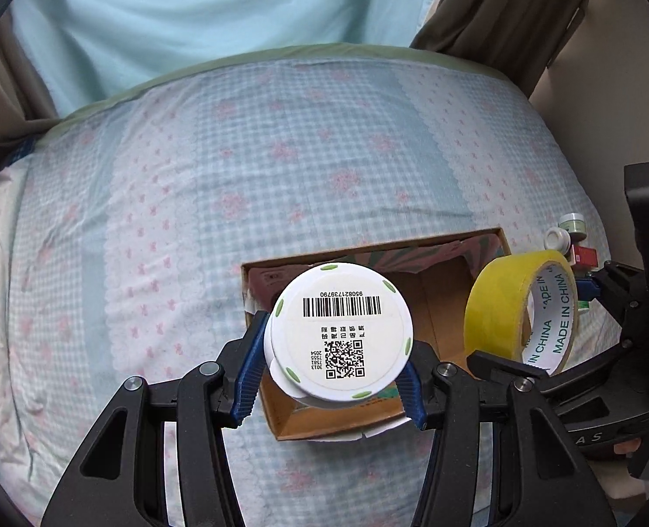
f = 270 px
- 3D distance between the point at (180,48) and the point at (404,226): 33 inches
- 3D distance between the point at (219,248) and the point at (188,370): 7 inches
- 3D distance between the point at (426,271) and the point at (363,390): 13 inches
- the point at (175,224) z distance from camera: 14 inches
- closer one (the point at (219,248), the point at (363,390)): the point at (363,390)
